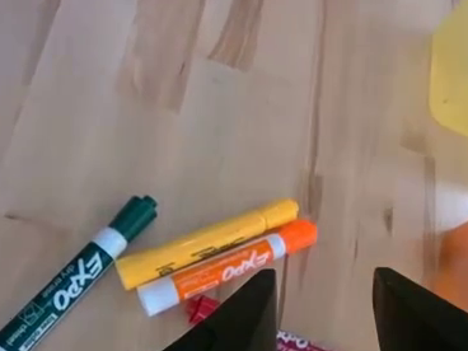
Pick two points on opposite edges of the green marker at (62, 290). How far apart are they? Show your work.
Real size ≈ 1.6 cm
Edge pixels: (53, 280), (75, 303)
Size in pixels = √((75 − 53)² + (303 − 280)²) = 32 px
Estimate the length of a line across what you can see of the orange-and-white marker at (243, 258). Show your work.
Real size ≈ 11.9 cm
Edge pixels: (141, 303), (315, 228)
Size in pixels = √((315 − 141)² + (303 − 228)²) = 189 px
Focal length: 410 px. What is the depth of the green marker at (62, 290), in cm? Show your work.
Depth = focal length × real size / size in pixels = 410 × 1.6 / 32 = 20.5 cm
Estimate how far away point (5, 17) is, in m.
0.25
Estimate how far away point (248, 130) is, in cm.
29.6
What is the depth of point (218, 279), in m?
0.24
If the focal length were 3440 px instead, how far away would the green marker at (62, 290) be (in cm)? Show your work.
Depth = focal length × real size / size in pixels = 3440 × 1.6 / 32 = 172.0 cm
